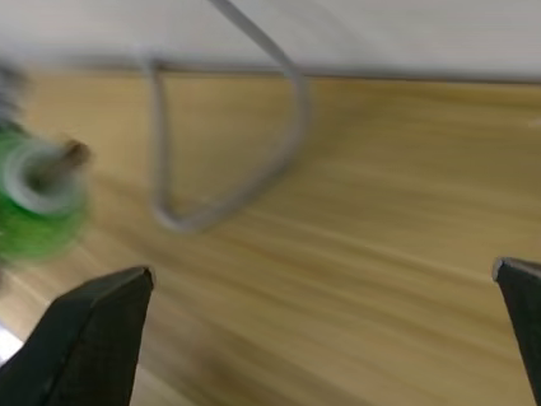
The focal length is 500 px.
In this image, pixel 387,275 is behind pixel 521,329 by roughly 19.4 cm.
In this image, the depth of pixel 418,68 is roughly 32.8 cm.
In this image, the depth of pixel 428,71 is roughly 32.9 cm.
